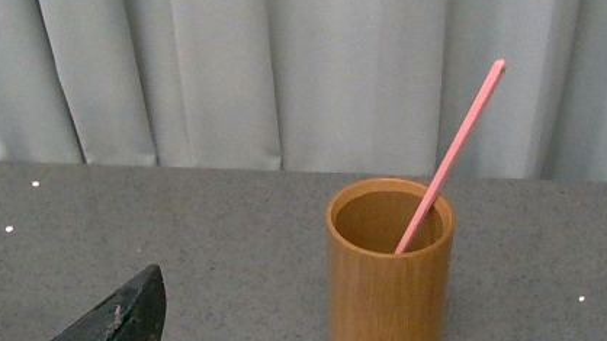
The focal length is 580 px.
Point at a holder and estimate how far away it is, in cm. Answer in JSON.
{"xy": [388, 289], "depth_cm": 34.4}
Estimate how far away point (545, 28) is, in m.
0.551
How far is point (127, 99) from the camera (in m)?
0.605
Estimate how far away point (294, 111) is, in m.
0.629
